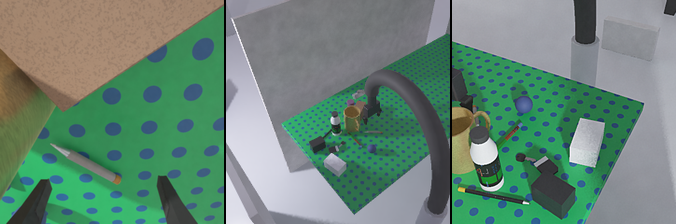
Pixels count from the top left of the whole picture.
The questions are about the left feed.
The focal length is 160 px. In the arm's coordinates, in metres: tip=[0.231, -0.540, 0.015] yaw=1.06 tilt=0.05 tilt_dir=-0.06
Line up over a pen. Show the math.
Pen: pixel (88, 164)
Going straight down, the gripper lands at: (104, 137)
Error right in the picture ≈ -0.019 m
Error up in the picture ≈ -0.030 m
Picture right, in the arm's axes = (cos(yaw), sin(yaw)) = (cos(1.06), sin(1.06)) = (0.489, 0.872)
Picture up, in the arm's axes = (-sin(yaw), cos(yaw)) = (-0.872, 0.489)
Move = error right · picture right + error up · picture up = -0.019 · (0.489, 0.872) + (-0.030) · (-0.872, 0.489) = (0.017, -0.031) m
New position = tip + move = (0.231, -0.540) + (0.017, -0.031) = (0.248, -0.571) m
Distance to move = √(0.017² + (-0.031)²) = 0.035 m
Lined up to begin with (within 0.02 m)? 0.035 ≥ 0.02, so no
